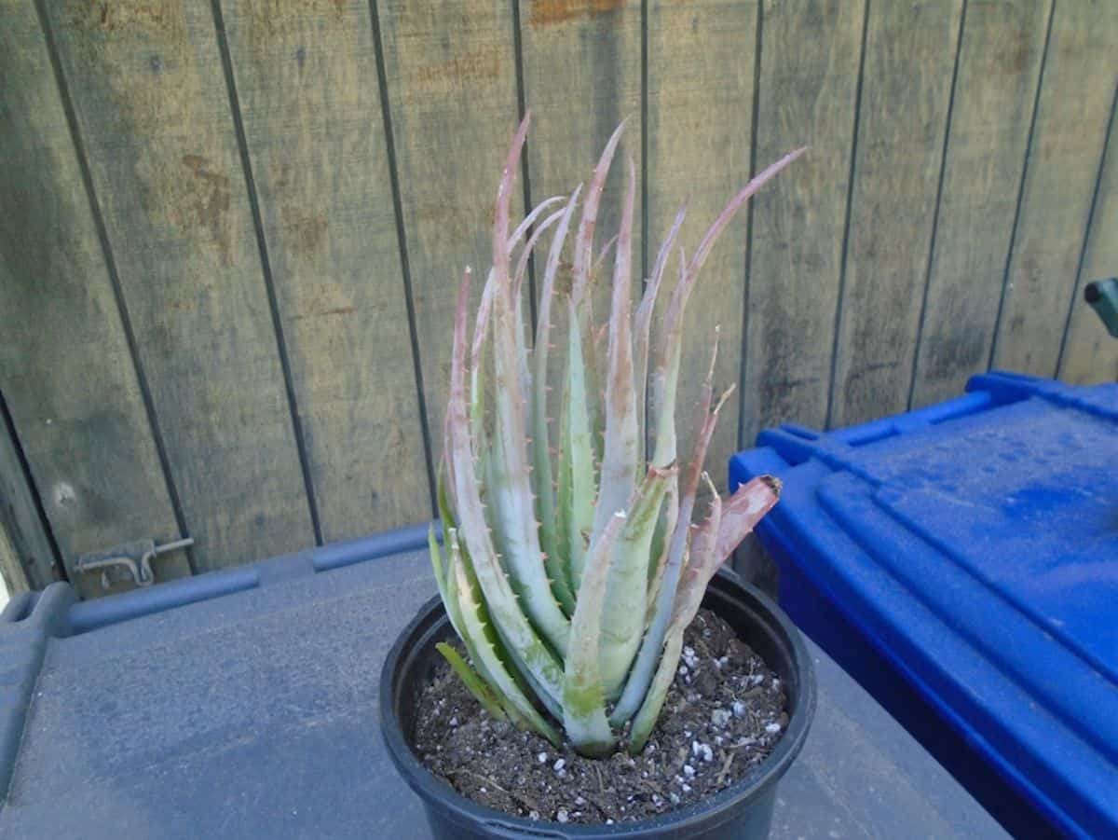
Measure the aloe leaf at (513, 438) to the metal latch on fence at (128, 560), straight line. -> The Euclidean distance from the aloe leaf at (513, 438) to the metal latch on fence at (128, 560) measures 19.3in.
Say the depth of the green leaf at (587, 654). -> Along the camera's viewing axis, the green leaf at (587, 654) is 18.3in out.
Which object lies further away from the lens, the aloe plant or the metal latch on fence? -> Comparing the metal latch on fence and the aloe plant, the more distant object is the metal latch on fence.
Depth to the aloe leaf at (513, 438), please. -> The range from the camera to the aloe leaf at (513, 438) is 18.2in.
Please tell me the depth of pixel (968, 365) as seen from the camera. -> Pixel (968, 365) has a depth from the camera of 43.0in.
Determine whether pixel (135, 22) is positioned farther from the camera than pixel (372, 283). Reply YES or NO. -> NO
